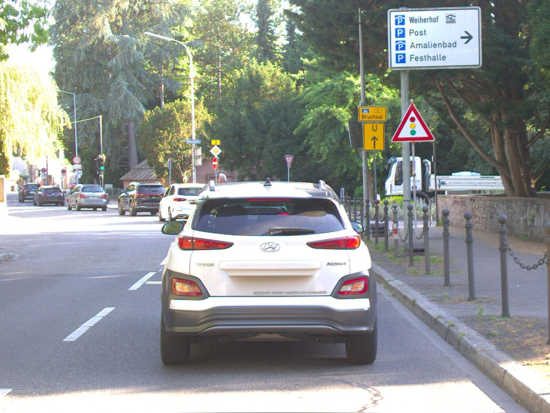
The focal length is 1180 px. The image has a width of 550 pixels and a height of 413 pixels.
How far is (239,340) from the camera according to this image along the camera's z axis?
31.6 feet

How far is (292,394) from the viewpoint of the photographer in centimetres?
863

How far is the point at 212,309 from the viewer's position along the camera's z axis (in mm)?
9281

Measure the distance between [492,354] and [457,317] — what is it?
108 inches

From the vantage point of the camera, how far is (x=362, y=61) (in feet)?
112

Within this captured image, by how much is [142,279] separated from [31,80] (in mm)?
24055

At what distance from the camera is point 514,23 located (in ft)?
96.1

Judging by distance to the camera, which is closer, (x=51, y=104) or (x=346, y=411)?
(x=346, y=411)

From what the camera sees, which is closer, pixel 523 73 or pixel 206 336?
pixel 206 336

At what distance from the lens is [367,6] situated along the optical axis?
30.7m

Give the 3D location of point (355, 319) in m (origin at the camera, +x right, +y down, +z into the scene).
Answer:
(0.64, 0.89, 9.36)

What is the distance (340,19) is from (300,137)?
3634 centimetres

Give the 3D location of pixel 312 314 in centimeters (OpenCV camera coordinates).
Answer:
(29, 84, 926)

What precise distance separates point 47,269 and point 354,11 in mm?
14358

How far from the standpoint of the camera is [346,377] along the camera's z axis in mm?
9479

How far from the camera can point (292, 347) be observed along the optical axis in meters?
10.1

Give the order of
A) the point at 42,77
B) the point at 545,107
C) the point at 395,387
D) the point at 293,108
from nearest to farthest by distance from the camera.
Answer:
1. the point at 395,387
2. the point at 545,107
3. the point at 42,77
4. the point at 293,108

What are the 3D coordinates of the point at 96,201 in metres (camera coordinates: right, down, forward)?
(-10.44, -0.31, 68.65)

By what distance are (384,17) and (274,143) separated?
40.5 meters

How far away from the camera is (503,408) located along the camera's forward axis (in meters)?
8.25

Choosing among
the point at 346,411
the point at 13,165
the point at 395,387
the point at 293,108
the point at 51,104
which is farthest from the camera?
the point at 293,108

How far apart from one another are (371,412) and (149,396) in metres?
1.68
